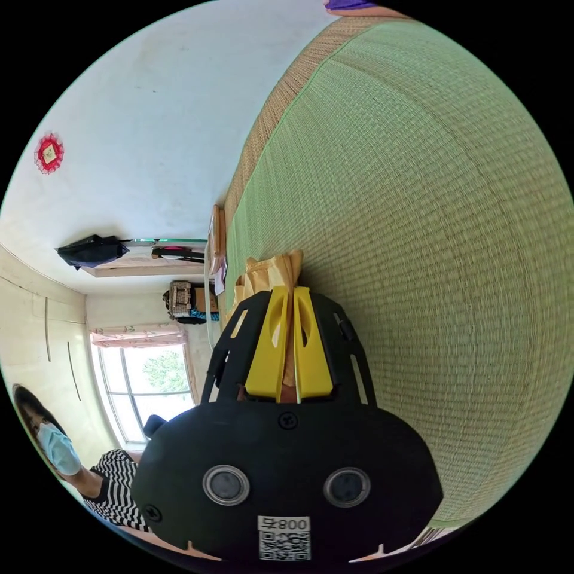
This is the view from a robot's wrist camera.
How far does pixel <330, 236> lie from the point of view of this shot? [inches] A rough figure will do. 9
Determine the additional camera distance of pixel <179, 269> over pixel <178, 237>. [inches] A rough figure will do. 33
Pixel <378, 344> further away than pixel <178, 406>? No
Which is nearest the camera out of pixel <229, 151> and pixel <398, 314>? pixel <398, 314>
